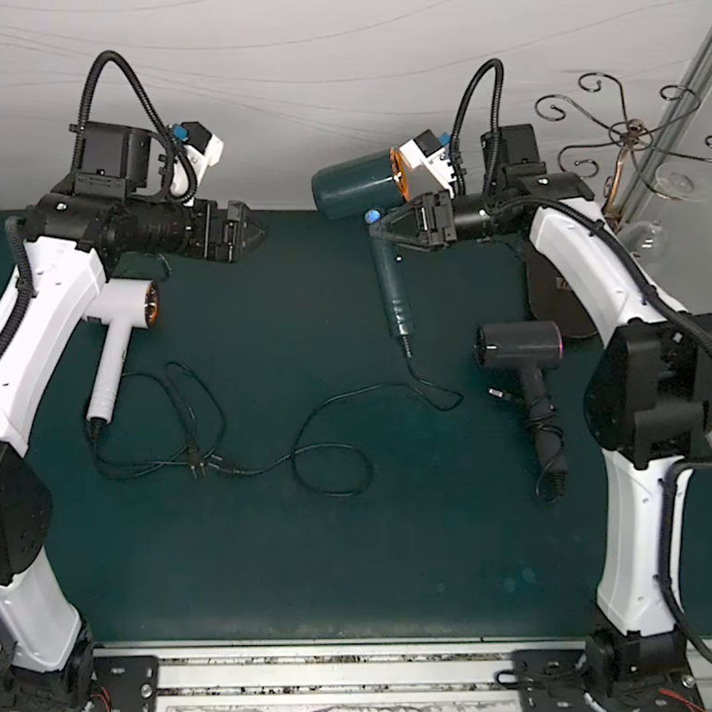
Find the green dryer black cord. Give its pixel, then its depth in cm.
(215, 474), 91.4 cm
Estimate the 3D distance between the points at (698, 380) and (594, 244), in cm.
15.4
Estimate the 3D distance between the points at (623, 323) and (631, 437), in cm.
10.1
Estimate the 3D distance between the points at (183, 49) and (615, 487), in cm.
81.6
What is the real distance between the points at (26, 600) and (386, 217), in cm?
56.0
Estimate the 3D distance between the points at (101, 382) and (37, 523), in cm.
48.5
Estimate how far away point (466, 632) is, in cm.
79.7
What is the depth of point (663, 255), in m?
0.880
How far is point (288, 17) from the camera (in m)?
0.981
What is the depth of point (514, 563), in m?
0.843
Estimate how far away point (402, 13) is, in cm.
98.0
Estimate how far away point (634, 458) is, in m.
0.594
